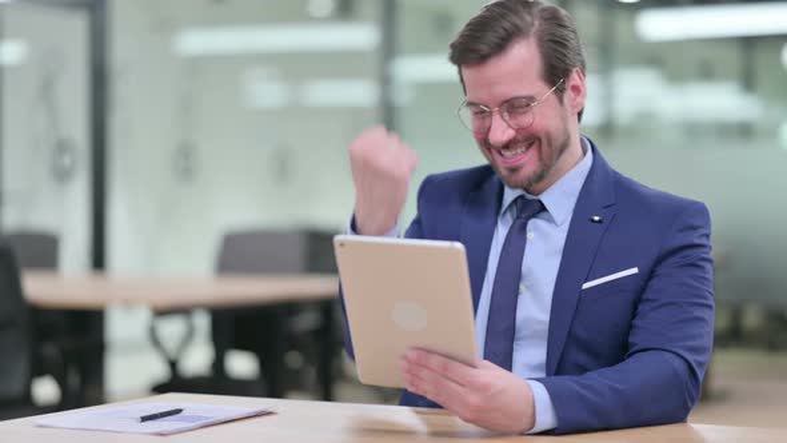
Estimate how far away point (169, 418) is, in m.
3.303
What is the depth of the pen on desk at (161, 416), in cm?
330.5
